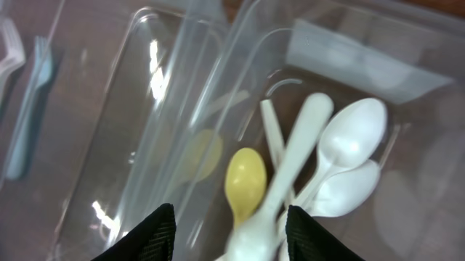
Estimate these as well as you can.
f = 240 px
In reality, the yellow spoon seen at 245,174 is 3.3 cm wide.
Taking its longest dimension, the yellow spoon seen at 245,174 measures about 5.8 cm.
